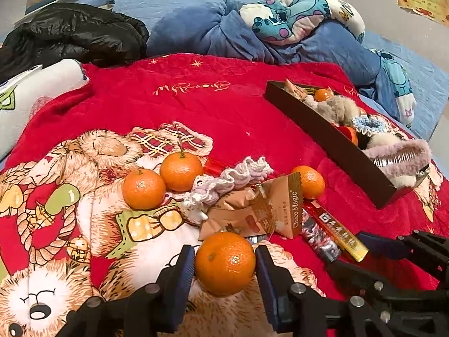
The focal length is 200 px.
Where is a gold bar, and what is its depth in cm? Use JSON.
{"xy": [338, 234], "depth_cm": 15.9}
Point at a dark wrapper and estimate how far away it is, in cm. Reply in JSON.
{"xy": [317, 236], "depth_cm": 16.1}
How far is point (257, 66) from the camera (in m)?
0.505
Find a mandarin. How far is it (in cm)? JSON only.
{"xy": [225, 263], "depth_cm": 10.6}
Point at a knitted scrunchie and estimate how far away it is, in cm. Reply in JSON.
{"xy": [233, 179], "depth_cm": 12.5}
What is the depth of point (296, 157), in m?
0.241
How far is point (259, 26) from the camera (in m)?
0.513
